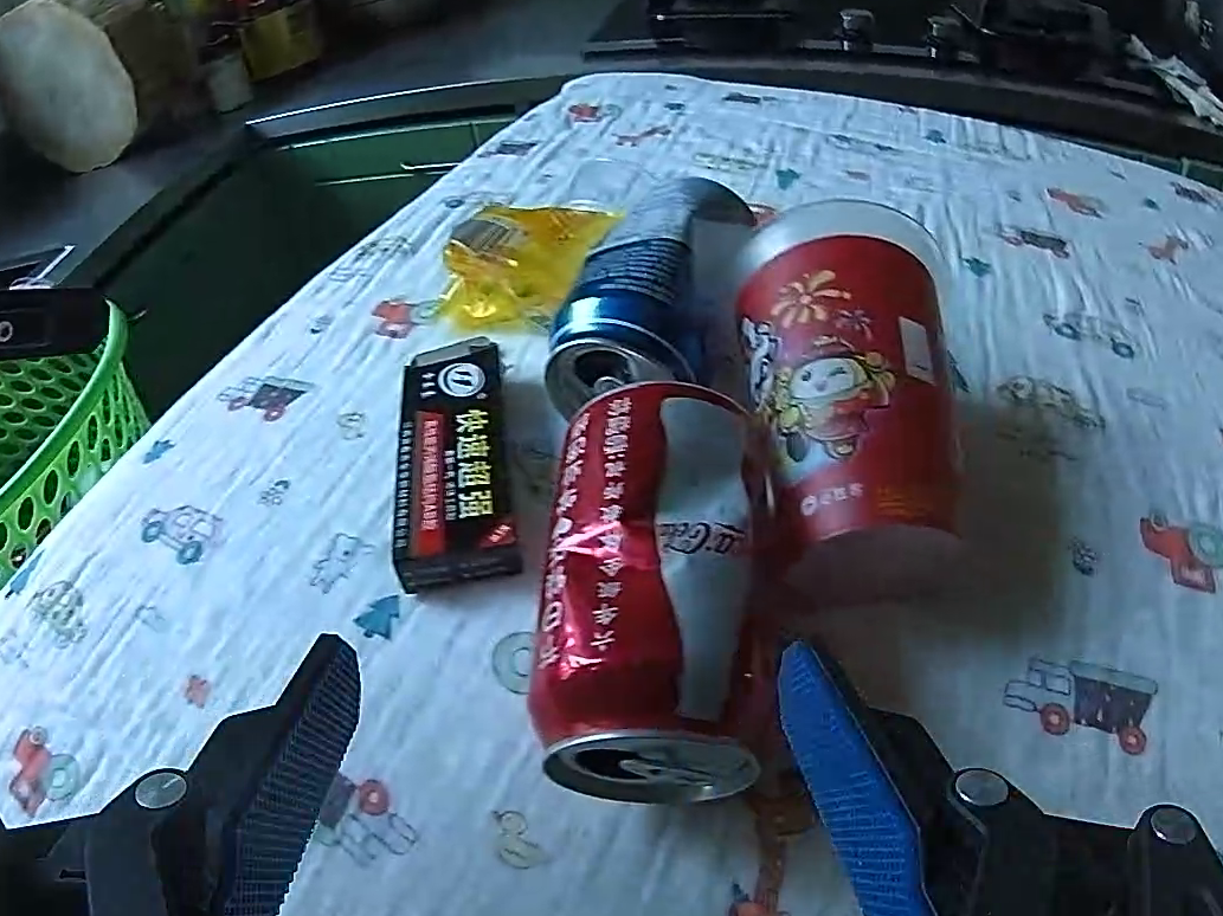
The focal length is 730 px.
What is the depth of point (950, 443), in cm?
19.8
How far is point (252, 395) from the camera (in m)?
0.36
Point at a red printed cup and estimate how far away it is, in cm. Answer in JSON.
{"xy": [838, 302], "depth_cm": 21.3}
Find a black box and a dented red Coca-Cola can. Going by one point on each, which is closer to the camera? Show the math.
Black box: pixel (457, 531), depth ≈ 24.8 cm
Dented red Coca-Cola can: pixel (655, 687), depth ≈ 15.4 cm
Compare the depths: 15.4 < 24.8
Closer to the camera: dented red Coca-Cola can
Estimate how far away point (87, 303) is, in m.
0.17
